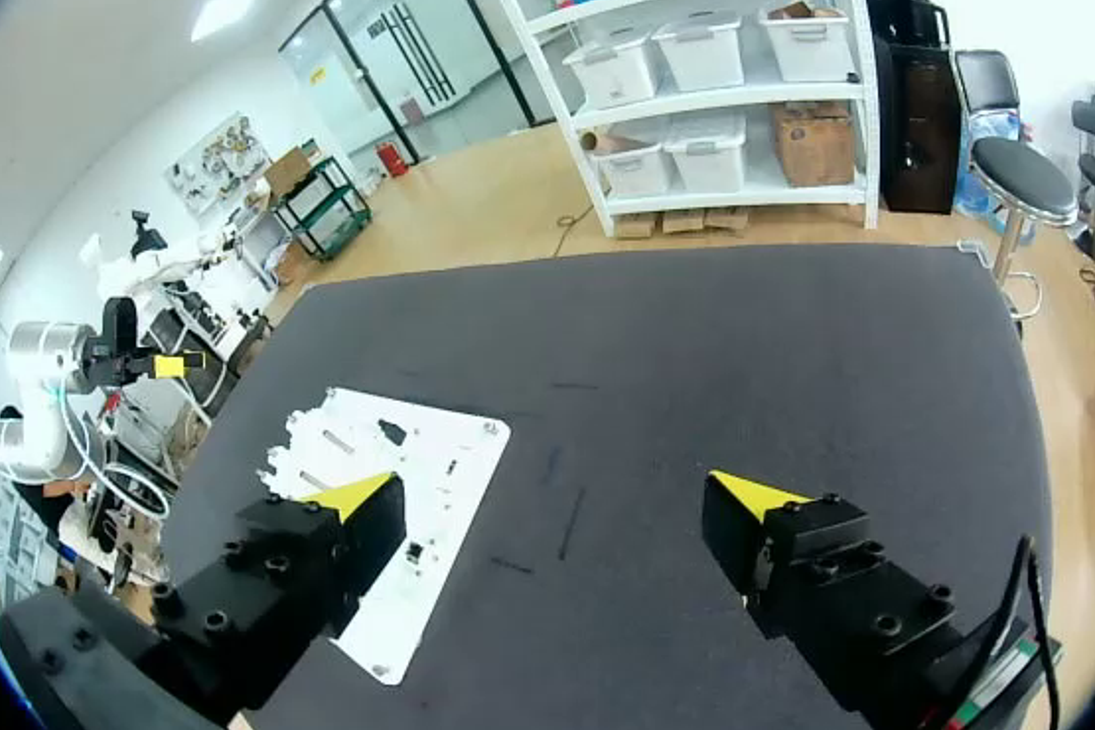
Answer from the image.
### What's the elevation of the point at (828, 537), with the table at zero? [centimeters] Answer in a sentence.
The point at (828, 537) is 19.6 cm above the table.

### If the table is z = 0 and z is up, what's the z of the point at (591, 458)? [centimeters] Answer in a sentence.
Relative to the table, the height of the point at (591, 458) is 0.0 cm.

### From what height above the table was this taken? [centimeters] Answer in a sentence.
The camera is 28.3 cm above the table.

